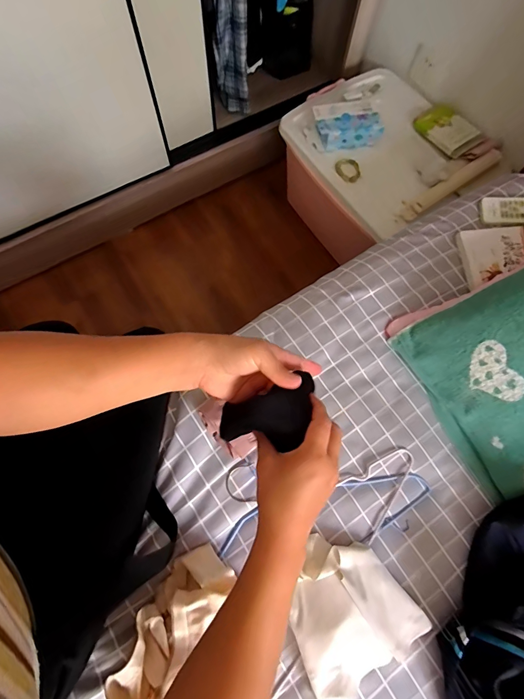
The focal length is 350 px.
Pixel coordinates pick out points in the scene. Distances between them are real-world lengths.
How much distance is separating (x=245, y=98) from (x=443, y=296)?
95.6 centimetres

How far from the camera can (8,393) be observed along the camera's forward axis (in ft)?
0.953

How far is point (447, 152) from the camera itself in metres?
0.959

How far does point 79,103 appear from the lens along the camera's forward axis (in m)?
0.921

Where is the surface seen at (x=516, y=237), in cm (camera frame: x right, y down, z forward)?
(48.9, -21.6, 68.3)

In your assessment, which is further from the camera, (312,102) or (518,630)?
(312,102)

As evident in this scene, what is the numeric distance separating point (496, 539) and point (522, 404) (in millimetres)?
202

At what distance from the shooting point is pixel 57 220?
3.458 feet

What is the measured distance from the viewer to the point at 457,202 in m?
0.745

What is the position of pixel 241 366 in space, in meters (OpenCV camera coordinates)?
(-0.021, 0.018, 0.365)

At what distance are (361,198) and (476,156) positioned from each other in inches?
12.35

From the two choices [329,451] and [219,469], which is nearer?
[329,451]

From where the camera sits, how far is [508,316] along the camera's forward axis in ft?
1.813

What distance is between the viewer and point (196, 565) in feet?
1.580

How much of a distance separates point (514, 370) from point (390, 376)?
0.176 m

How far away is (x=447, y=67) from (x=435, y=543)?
47.71 inches

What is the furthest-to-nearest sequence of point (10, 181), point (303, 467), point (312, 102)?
point (312, 102)
point (10, 181)
point (303, 467)

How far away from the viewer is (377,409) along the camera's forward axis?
23.10 inches

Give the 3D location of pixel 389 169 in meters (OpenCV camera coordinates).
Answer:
(0.352, -0.495, 0.974)

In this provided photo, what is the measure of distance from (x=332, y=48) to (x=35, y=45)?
0.898 meters

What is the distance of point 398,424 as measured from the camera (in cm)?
57.7

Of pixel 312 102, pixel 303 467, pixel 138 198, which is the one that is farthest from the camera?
pixel 138 198
